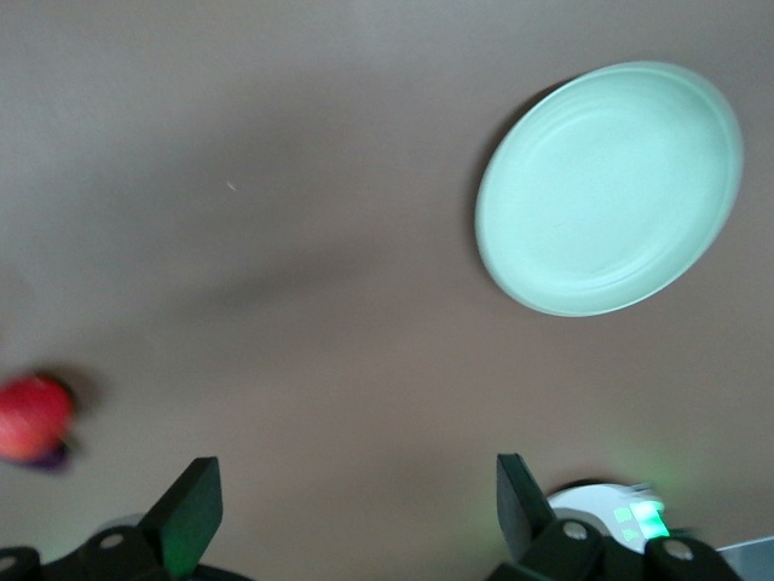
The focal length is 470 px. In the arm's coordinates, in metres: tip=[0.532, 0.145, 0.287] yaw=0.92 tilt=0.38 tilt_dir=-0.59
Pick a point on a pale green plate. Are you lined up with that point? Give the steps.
Pale green plate: pixel (608, 188)
Spot straight below the gripper: (366, 202)
Offset right in the picture: about 0.220 m
Offset up in the picture: about 0.012 m
Picture right, in the arm's axes = (cos(yaw), sin(yaw)) = (cos(0.92), sin(0.92)) = (0.606, 0.796)
Picture up, in the arm's axes = (-sin(yaw), cos(yaw)) = (-0.796, 0.606)
Move = offset right * picture right + offset up * picture up = 0.220 * (0.606, 0.796) + 0.012 * (-0.796, 0.606) = (0.124, 0.182) m
Target = tip + move = (0.532, 0.145) + (0.124, 0.182) = (0.656, 0.327) m
Length of the move = sqrt(0.124^2 + 0.182^2) = 0.220 m
Lined up (within 0.02 m)? 0.220 >= 0.02, so no
